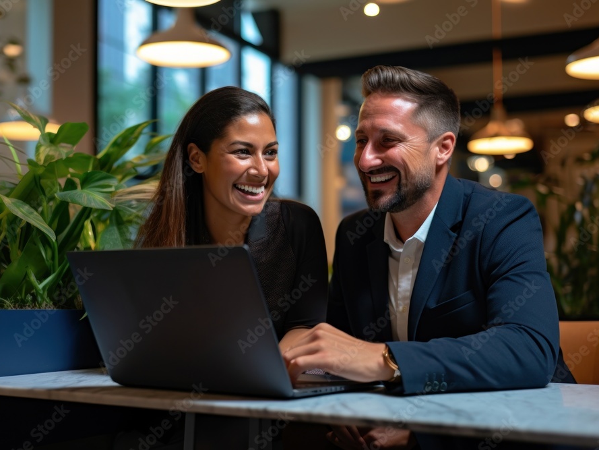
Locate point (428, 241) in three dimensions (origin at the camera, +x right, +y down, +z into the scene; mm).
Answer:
(285, 36, 1526)

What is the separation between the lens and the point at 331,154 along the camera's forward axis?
939 centimetres

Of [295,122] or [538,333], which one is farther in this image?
[295,122]

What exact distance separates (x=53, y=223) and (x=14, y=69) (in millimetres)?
2968

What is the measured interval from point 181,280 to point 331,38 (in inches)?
282

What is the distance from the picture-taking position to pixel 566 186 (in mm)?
5276

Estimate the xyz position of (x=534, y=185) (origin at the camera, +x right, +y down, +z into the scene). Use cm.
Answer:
(132, -22, 388)

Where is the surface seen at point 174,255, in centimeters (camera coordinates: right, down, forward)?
(-18, 4, 103)

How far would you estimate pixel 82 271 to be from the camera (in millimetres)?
1165

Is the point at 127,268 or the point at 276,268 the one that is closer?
the point at 127,268

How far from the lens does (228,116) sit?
6.02 ft

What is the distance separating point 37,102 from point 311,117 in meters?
5.18

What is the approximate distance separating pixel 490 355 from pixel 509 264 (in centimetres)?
32

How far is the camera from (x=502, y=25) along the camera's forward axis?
699 centimetres

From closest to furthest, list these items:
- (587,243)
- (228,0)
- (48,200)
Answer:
(48,200) → (587,243) → (228,0)

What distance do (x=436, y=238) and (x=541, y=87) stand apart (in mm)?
8848

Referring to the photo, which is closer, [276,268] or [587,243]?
[276,268]

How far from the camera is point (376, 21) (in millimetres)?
7360

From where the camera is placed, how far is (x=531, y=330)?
122cm

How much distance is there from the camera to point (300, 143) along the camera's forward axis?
29.6 ft

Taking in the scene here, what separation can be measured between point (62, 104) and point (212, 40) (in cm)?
144

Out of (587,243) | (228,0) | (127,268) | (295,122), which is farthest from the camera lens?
(295,122)

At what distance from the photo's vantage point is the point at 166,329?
42.7 inches
